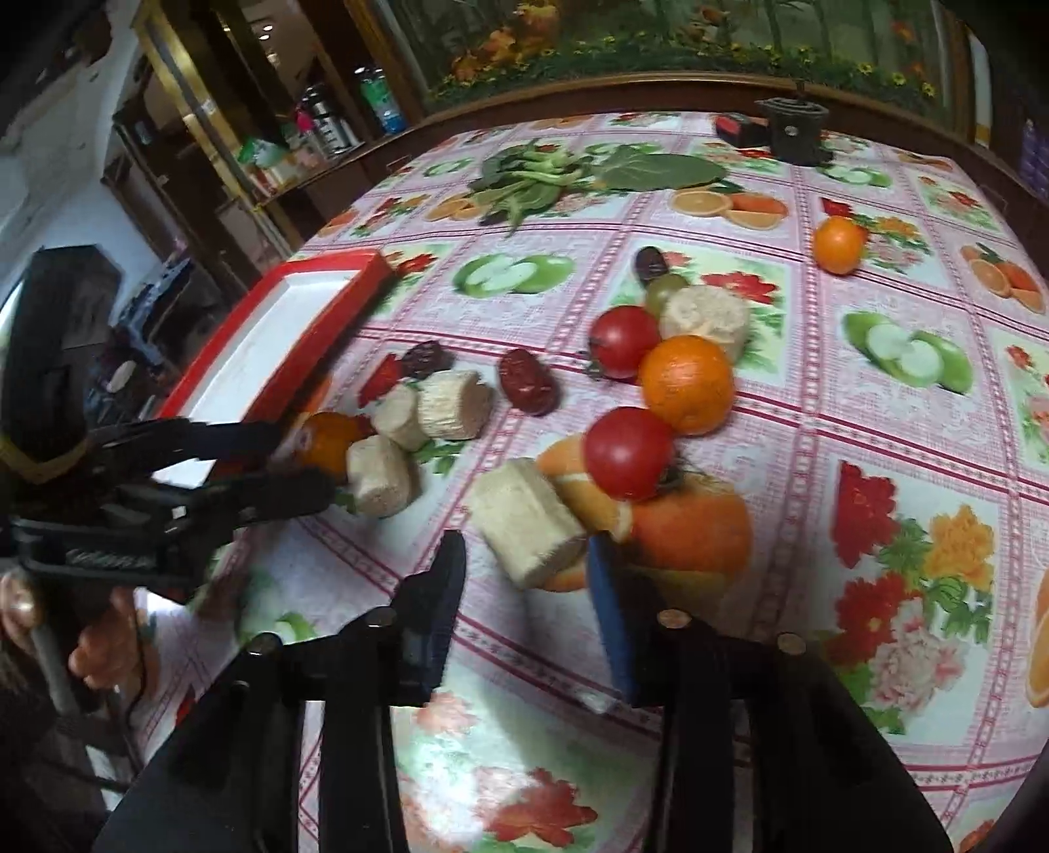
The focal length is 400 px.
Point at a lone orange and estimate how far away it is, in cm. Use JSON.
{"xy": [838, 245], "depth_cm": 14.7}
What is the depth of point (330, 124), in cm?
121.1
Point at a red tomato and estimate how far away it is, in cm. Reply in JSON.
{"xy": [628, 453], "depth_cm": 12.3}
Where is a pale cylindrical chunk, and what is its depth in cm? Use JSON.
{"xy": [525, 525], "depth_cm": 11.4}
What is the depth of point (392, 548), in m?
0.159
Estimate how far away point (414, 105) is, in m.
1.034
